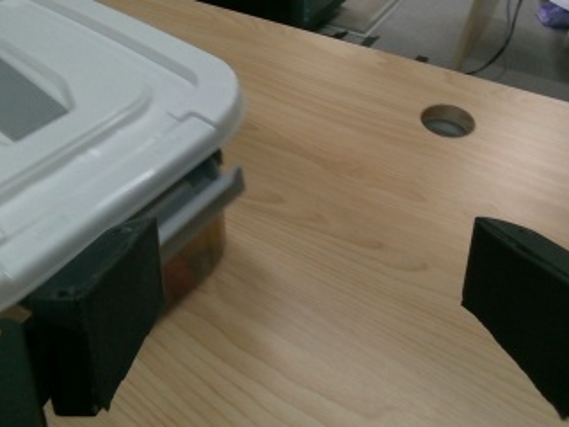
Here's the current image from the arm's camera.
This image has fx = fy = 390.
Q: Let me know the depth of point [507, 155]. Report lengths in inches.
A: 13.1
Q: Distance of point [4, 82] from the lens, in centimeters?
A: 20.0
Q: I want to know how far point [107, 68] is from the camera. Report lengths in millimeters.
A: 204
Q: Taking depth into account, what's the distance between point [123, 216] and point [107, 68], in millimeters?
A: 101
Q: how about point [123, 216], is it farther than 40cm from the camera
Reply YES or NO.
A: NO.
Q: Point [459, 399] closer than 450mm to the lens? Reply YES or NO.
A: YES.
